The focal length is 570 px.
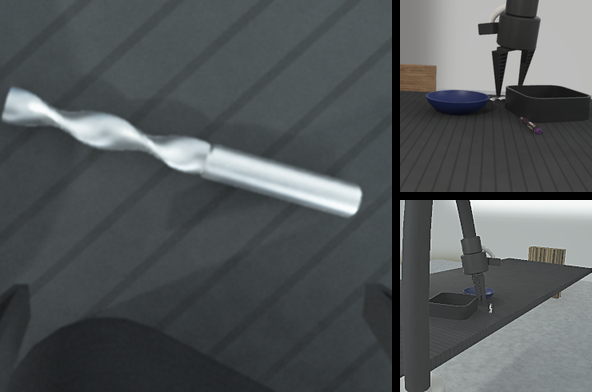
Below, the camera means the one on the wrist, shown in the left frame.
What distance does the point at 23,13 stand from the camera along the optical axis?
0.133 metres

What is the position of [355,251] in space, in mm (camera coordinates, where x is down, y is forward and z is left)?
(14, 157, -42)

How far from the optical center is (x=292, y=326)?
0.157m

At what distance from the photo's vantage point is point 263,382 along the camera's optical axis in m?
0.157

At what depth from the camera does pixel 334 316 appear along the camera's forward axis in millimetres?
158

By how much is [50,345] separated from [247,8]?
9.6 cm

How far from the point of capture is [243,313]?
154 mm

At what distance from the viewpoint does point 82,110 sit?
0.139 m

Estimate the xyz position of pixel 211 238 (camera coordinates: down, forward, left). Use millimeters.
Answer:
(11, 149, -4)

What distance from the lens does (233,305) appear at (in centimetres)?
15.3

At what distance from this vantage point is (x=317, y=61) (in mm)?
148

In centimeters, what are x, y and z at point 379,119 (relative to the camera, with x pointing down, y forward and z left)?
(-2.0, 15.3, -4.8)

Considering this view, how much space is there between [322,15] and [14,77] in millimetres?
79

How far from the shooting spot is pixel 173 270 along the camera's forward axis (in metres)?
0.148
